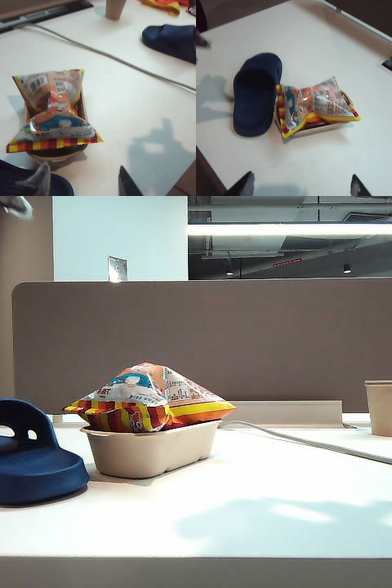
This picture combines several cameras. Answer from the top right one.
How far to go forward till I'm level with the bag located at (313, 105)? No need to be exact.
11 inches
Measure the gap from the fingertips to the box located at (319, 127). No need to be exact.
13 inches
